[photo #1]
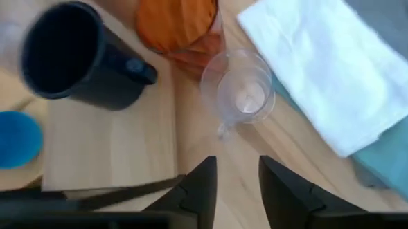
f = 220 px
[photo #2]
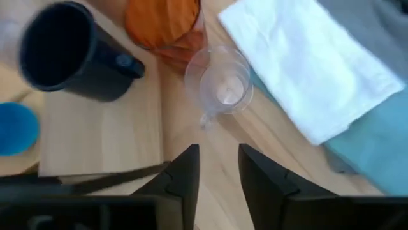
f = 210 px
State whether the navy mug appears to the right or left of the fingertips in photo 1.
Left
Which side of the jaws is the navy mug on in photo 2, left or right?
Left
